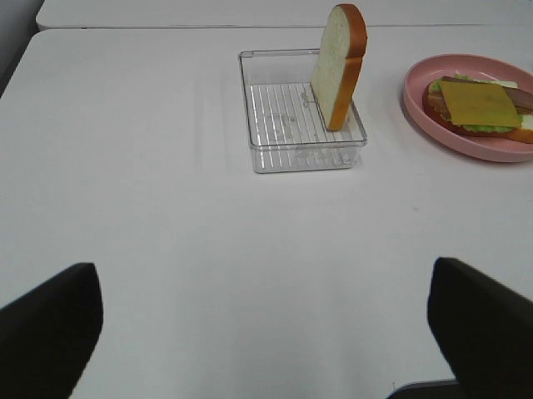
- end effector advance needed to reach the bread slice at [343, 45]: 385mm
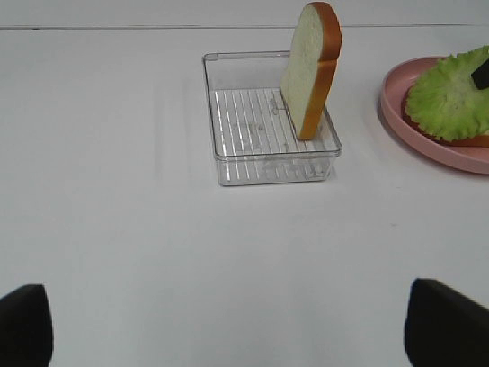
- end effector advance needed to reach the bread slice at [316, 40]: 382mm
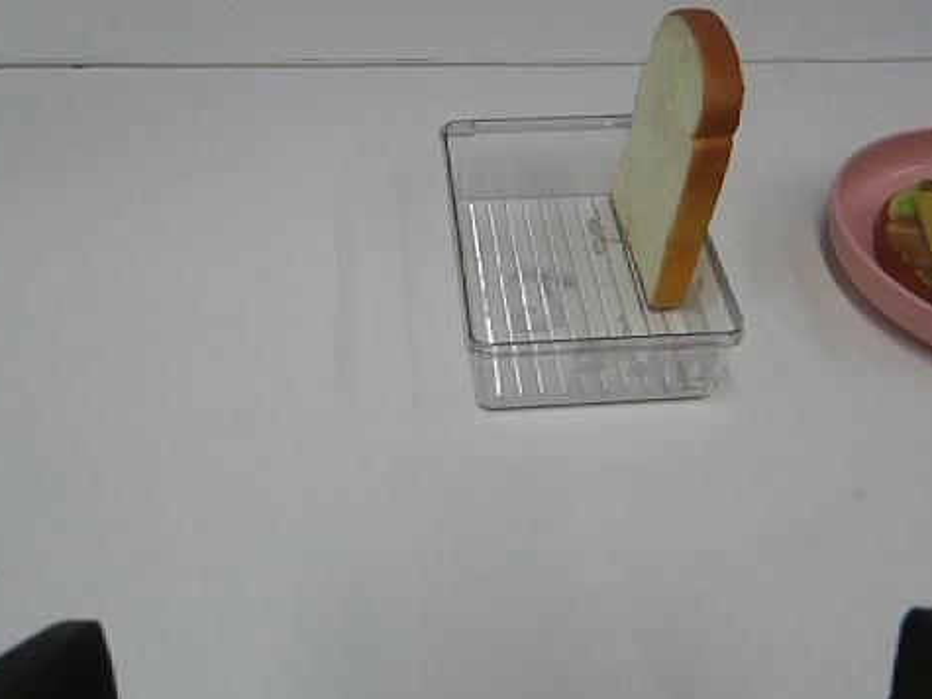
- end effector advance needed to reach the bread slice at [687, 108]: 385mm
